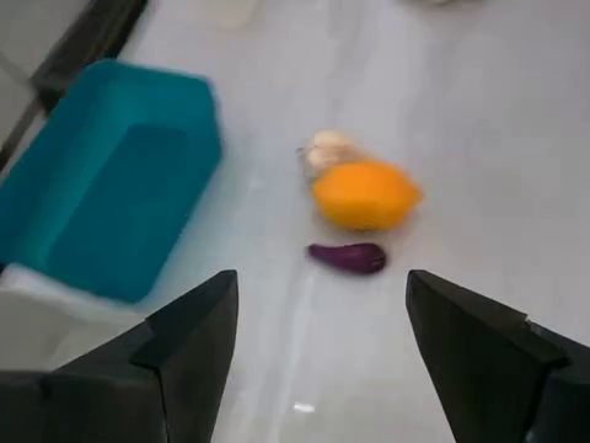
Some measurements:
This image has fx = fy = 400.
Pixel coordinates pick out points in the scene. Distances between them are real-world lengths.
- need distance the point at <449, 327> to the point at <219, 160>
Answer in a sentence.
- That's roughly 0.30 meters.
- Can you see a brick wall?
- no
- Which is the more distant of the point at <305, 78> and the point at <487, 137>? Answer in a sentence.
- The point at <305, 78> is the farther one.
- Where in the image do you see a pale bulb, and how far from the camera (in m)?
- <325, 150>, 0.30 meters
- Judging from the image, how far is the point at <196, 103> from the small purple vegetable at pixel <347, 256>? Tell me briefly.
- 0.18 meters or so.
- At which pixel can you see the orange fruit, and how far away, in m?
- <365, 195>, 0.27 meters
